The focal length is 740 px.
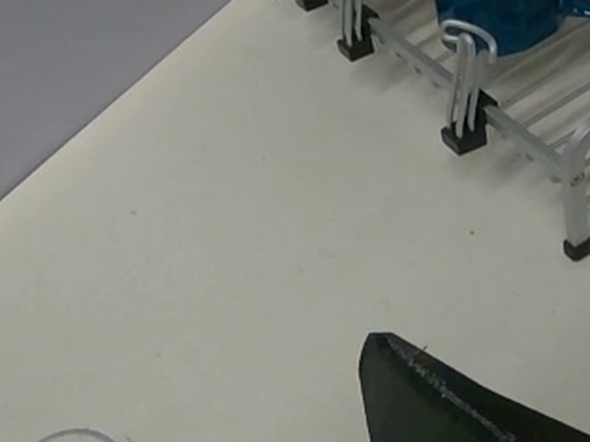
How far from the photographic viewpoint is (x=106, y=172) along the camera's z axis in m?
0.653

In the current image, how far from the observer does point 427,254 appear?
0.494 metres

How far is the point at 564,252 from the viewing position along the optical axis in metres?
0.467

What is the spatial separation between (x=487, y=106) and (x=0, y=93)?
16.35 inches

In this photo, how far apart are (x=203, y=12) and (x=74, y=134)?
0.182 meters

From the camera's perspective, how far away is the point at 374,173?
21.76 inches

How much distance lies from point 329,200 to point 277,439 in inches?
7.31

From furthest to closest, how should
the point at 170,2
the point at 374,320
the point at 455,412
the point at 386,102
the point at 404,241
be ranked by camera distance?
the point at 170,2, the point at 386,102, the point at 404,241, the point at 374,320, the point at 455,412

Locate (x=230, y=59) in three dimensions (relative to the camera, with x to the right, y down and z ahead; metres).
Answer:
(-0.062, -0.152, 0.700)

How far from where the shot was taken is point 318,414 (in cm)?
44.4

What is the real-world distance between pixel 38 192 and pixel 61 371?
21.0 cm

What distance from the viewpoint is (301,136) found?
0.603m

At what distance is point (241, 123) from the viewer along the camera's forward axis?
2.090 feet

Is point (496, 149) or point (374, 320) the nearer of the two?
point (374, 320)

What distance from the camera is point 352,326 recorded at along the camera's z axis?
0.476 m

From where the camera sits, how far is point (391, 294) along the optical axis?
19.01 inches

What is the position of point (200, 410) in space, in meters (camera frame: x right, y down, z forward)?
(-0.061, 0.123, 0.468)

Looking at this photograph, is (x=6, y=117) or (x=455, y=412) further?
(x=6, y=117)

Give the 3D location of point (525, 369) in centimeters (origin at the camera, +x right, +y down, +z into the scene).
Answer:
(12.6, 8.3, 42.7)

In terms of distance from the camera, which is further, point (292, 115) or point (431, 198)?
point (292, 115)

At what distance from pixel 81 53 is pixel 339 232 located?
0.317 metres

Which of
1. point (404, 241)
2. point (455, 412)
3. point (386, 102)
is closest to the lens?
point (455, 412)

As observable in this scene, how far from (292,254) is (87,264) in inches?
6.96
